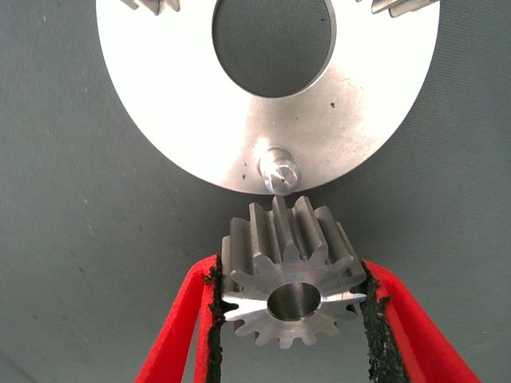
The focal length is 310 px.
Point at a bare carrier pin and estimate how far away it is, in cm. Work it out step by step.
Location: (279, 168)
Endpoints: (263, 180), (294, 161)
Size in pixels = √((294 - 263)² + (180 - 161)²) = 36 px
True size ≈ 1.4 cm
Depth = focal length · true size / size in pixels = 310 · 1.4 / 36 = 12.1 cm
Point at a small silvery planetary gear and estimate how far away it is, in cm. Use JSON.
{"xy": [291, 297], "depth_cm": 9.1}
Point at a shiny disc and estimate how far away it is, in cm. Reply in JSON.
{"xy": [175, 104], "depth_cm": 12.8}
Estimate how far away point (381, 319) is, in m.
0.08
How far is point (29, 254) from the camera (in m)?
0.15
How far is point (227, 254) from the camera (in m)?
0.09
